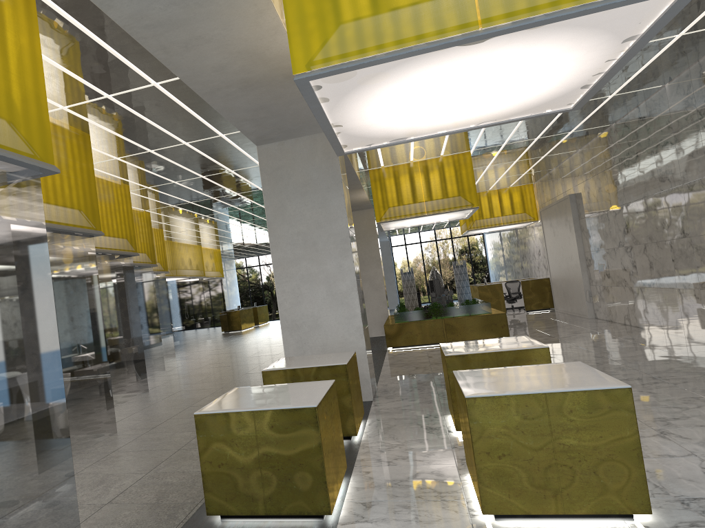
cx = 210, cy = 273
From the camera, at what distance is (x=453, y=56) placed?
5.16 m

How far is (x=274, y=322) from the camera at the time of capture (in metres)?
49.3

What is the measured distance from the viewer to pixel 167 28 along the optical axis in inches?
258

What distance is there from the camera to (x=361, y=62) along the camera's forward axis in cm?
500

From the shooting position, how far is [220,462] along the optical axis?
6.01m

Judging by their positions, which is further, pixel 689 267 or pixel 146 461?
pixel 689 267

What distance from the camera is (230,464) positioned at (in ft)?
19.6

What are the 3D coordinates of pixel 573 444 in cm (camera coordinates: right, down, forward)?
(309, 146, 500)

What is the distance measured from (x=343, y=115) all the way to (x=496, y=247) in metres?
39.2

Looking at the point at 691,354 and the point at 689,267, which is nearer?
the point at 691,354

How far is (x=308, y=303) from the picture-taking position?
464 inches

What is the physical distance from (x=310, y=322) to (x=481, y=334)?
362 inches

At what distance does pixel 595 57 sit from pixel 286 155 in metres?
6.67

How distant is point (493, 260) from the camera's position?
4344 centimetres

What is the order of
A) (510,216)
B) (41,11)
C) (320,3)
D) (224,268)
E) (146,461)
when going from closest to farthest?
(320,3) < (41,11) < (146,461) < (510,216) < (224,268)

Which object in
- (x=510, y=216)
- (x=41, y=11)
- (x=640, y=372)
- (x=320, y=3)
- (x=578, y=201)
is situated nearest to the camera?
(x=320, y=3)

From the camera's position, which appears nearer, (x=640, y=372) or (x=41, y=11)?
(x=41, y=11)

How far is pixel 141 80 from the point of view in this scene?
9.29 meters

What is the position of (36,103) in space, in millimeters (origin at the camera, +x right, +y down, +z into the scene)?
(-1806, -1779, 6159)

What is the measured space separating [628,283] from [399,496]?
15.5 meters

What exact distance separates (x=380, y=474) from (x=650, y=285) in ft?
44.0

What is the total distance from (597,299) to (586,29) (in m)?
19.0

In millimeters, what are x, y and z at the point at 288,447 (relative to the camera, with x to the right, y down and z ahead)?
(766, 1719, 5788)
